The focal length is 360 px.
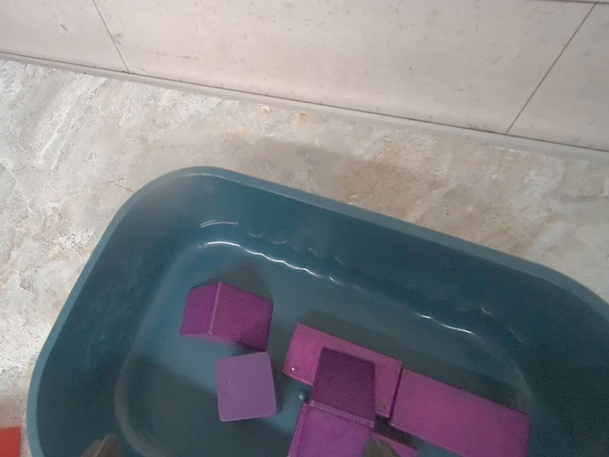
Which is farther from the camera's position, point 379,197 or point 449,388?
point 379,197

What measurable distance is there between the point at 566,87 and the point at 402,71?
3.70 inches

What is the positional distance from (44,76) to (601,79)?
1.440 ft

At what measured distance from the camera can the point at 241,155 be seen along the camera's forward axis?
276 millimetres

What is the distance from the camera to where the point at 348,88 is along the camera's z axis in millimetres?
295

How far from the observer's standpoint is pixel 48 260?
0.247m

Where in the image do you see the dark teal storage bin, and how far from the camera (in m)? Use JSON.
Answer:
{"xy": [85, 356], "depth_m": 0.184}

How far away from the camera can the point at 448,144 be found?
271 millimetres

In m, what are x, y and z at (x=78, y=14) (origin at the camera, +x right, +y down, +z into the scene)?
(-0.205, -0.181, 0.301)

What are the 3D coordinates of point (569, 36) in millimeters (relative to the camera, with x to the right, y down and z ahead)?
(140, -97, 230)

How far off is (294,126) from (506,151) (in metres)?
0.143

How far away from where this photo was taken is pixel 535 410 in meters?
0.203

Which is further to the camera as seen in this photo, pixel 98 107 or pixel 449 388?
pixel 98 107

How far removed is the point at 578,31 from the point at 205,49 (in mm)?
243

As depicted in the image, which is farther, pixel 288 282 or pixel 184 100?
pixel 184 100

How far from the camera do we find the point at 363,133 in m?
0.277

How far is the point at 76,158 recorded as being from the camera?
284 millimetres

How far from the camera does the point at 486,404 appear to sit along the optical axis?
195 mm
